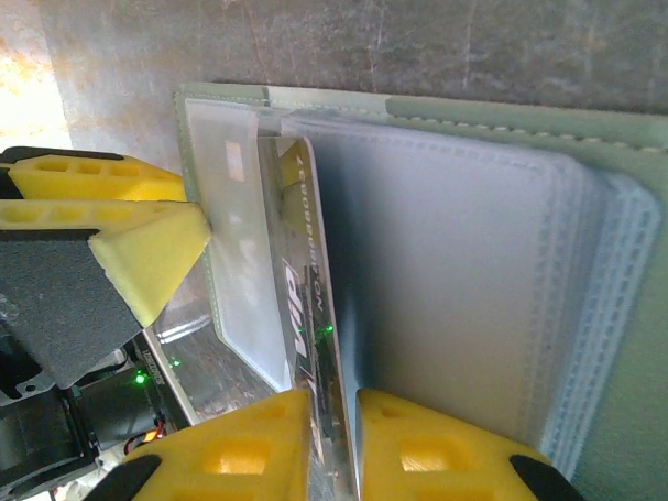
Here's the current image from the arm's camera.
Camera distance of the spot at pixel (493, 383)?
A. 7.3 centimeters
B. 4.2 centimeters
A. 7.3 centimeters
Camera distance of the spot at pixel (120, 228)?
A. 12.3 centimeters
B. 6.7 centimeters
A. 12.3 centimeters
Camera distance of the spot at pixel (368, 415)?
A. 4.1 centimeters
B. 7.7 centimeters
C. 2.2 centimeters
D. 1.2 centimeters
B. 7.7 centimeters
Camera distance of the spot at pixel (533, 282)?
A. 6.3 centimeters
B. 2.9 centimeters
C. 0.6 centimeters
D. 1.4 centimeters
A. 6.3 centimeters
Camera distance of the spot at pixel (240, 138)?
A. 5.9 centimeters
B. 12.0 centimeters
B. 12.0 centimeters
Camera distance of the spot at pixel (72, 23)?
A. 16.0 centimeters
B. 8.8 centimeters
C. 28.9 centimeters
C. 28.9 centimeters
